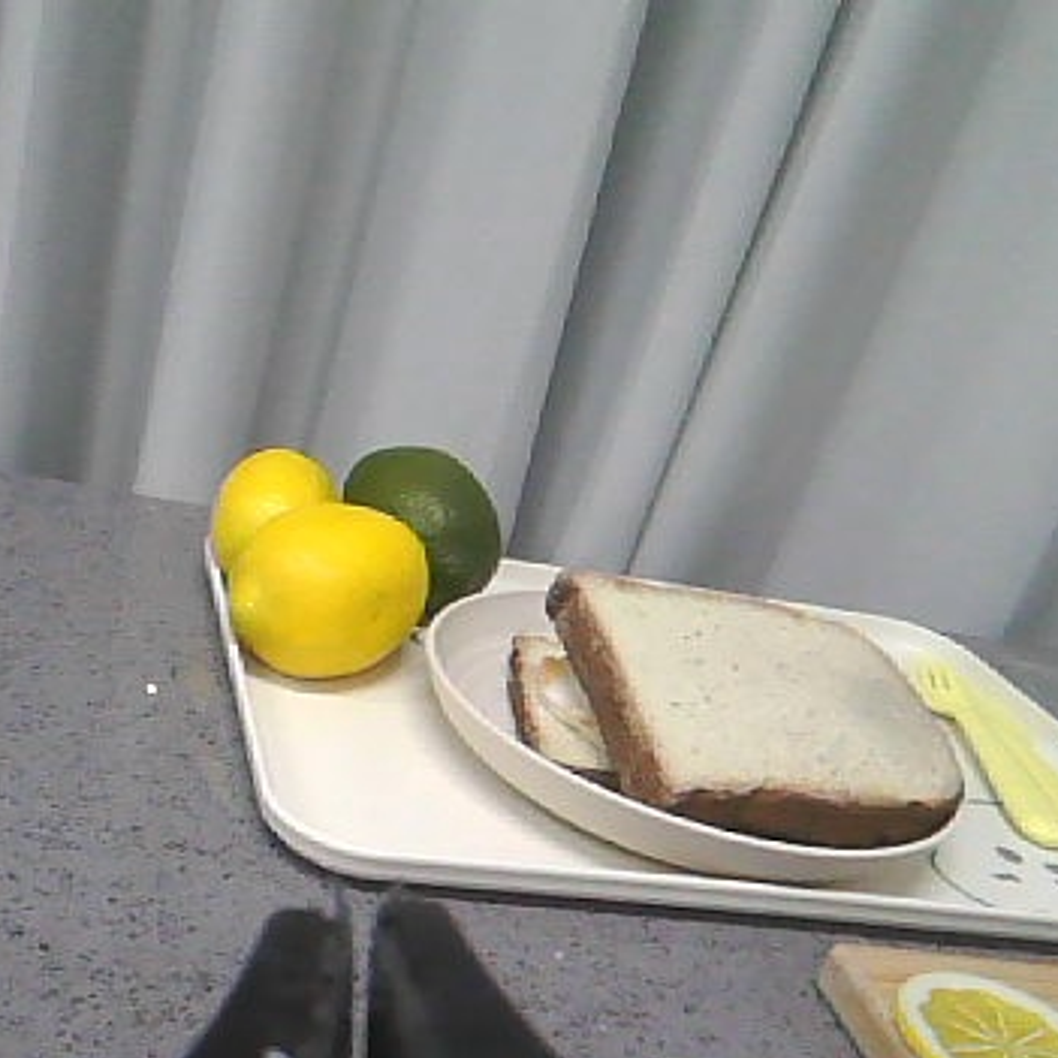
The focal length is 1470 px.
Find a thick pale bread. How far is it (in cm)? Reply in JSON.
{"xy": [752, 715], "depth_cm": 49.7}
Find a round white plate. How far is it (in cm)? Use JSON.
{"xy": [468, 640], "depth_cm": 59.1}
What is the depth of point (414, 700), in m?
0.552
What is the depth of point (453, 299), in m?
0.689
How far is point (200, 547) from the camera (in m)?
0.644
